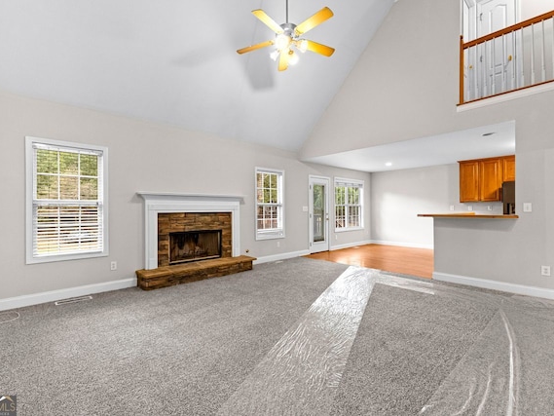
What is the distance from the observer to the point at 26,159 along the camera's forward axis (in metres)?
3.35

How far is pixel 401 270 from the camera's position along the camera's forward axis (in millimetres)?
5319

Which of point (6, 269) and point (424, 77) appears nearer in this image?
point (6, 269)

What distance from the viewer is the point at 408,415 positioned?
158 cm

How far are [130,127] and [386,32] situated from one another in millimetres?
4840

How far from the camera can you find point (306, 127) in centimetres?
631

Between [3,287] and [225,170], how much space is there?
3.61m

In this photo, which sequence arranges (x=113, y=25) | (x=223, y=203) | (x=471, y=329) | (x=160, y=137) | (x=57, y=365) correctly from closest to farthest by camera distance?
(x=57, y=365) → (x=471, y=329) → (x=113, y=25) → (x=160, y=137) → (x=223, y=203)

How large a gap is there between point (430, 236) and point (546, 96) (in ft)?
16.4

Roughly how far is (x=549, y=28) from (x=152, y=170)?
21.4 ft

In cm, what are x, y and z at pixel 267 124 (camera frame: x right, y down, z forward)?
(-21, -173, 570)

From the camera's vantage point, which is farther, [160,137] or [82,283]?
[160,137]

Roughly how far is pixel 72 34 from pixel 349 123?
4.71 m

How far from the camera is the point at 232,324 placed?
2.83 m

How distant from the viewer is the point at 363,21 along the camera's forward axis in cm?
507

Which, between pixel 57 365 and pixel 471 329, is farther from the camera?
pixel 471 329

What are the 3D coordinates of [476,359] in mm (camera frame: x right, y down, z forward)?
(1527, 1166, 2187)

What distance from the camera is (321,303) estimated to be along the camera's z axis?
11.4 ft

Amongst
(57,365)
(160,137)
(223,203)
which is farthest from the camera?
(223,203)

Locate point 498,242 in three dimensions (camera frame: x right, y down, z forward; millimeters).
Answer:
(3216, 495, 4153)

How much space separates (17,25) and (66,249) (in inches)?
105

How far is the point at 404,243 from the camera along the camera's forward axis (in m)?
8.65

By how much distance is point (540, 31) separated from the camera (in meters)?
4.41
